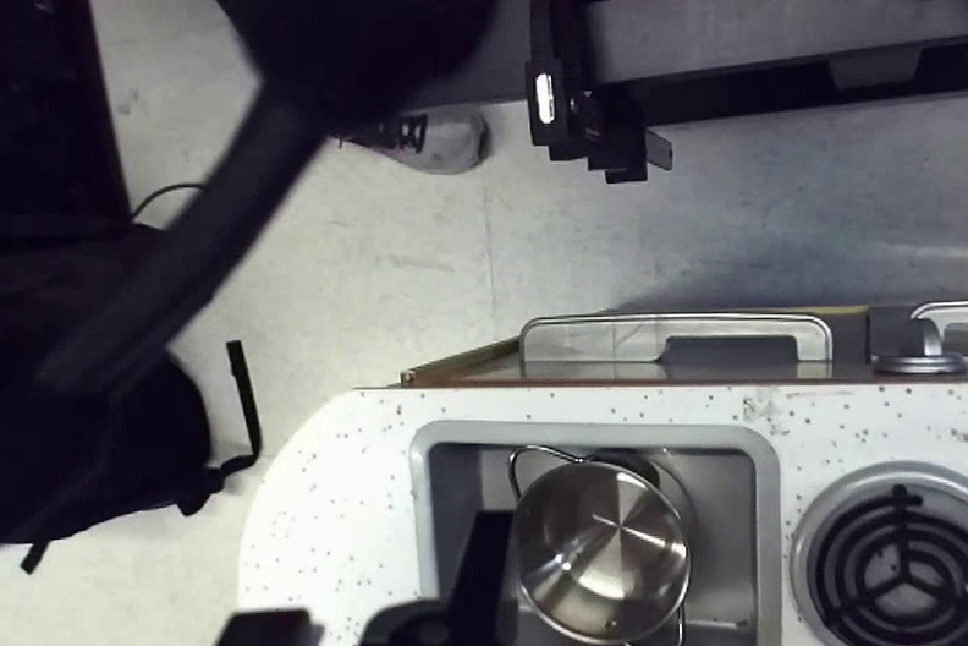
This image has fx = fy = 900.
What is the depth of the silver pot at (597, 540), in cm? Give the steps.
Actual size ≈ 13.5 cm
Edges: (588, 642), (605, 454)
Apparent size = √((605 − 588)² + (642 − 454)²) = 189 px
Distance from the camera = focal length × actual size / apparent size = 900 × 13.5 / 189 = 64.3 cm
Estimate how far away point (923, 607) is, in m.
0.552
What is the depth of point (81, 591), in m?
1.521
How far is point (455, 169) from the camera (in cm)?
117.5
